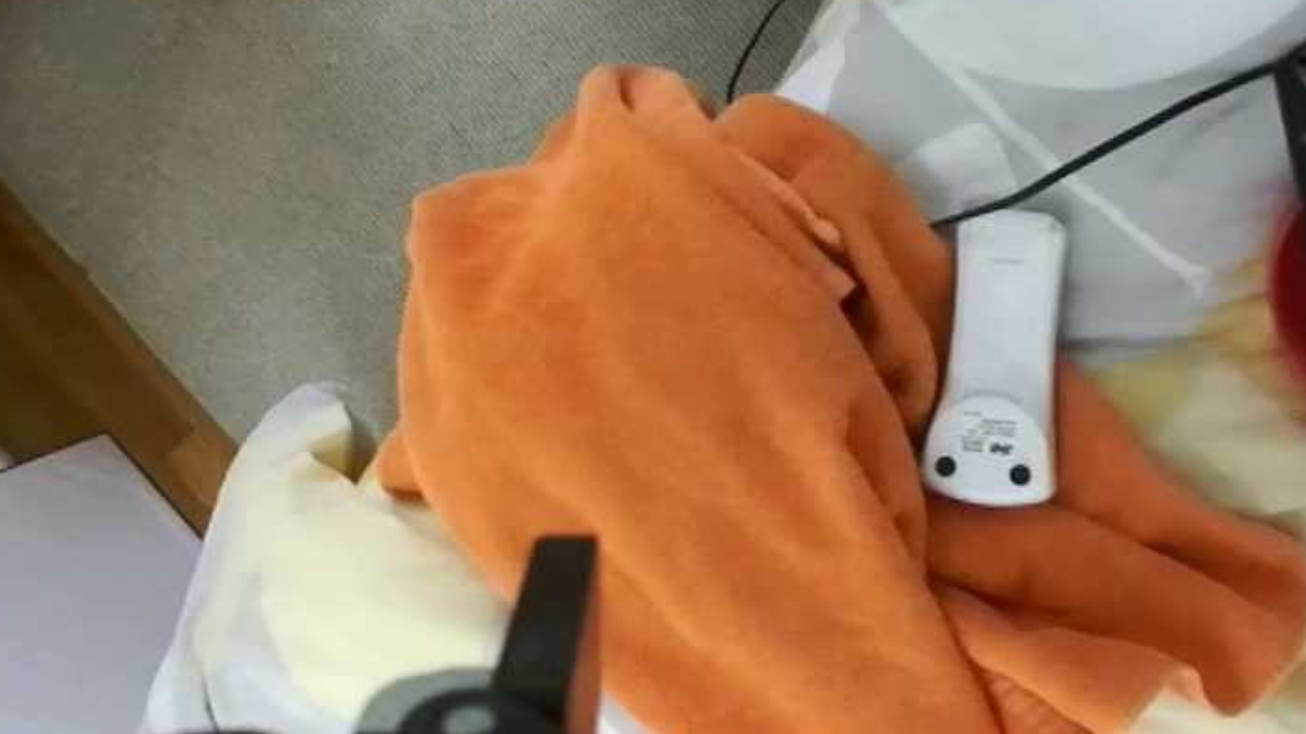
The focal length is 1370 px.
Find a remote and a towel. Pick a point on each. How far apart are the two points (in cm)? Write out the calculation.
Remote: at (1000, 346), depth: about 61.2 cm
Towel: at (695, 400), depth: about 59.7 cm
Gap in the image plane: about 13.8 cm
Depth gap = 61.2 - 59.7 = 1.5 cm
Distance = sqrt(gap in the image plane^2 + depth gap^2) = sqrt(13.8^2 + 1.5^2) = 13.9 cm
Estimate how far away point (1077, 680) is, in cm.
58.2
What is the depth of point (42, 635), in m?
1.365
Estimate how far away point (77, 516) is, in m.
1.506
